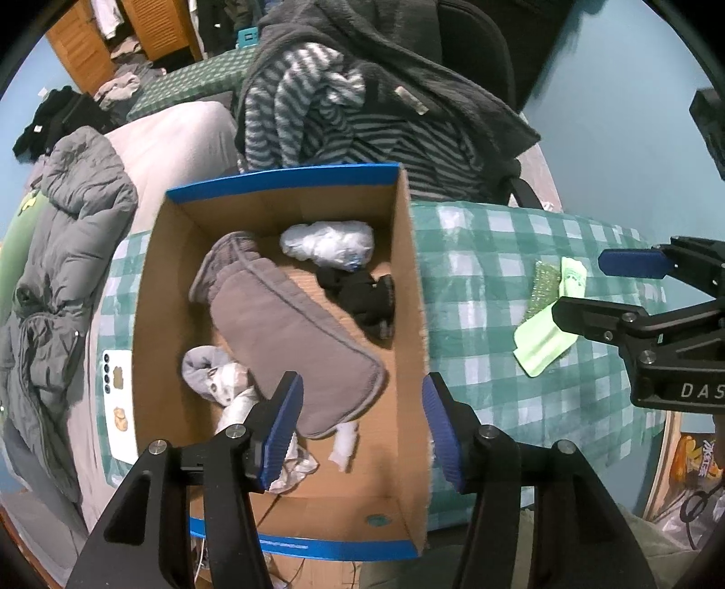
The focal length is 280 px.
[request] Find the distance between the dark fleece seen at (435, 82) and the spot at (418, 243). Answer in a sentence.
[reply] A string stretched from the dark fleece seen at (435, 82) to the spot at (418, 243) would measure 27.3 centimeters.
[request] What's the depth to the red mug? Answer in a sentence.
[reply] There isn't a red mug in this view.
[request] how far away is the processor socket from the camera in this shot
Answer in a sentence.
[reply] I can't spot any processor socket.
[request] Between the black sock and the spot at (559, 227), which is nearer the lens? Answer in a sentence.
[reply] For the spot at (559, 227) versus the black sock, closer to the camera is the black sock.
